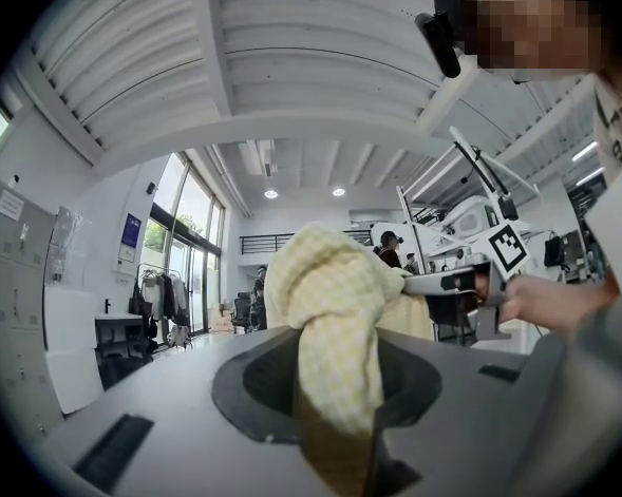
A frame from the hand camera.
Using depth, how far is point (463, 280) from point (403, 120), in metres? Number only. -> 1.95
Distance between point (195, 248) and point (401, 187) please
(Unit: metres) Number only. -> 4.98
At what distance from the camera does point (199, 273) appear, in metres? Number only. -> 4.08
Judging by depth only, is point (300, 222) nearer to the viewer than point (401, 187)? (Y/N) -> N
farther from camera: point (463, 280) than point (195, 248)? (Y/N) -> N
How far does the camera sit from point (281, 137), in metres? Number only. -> 1.27
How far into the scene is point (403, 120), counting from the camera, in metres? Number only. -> 1.25
